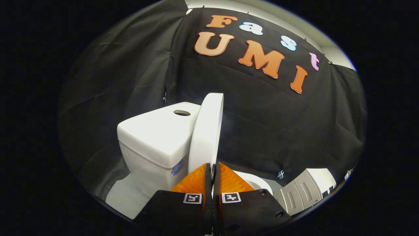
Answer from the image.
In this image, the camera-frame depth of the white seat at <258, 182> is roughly 20 in.
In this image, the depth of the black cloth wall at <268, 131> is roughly 37 in.
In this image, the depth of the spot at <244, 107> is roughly 36 in.
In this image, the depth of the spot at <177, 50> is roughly 32 in.
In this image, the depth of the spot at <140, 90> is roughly 29 in.
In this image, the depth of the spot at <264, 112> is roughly 35 in.
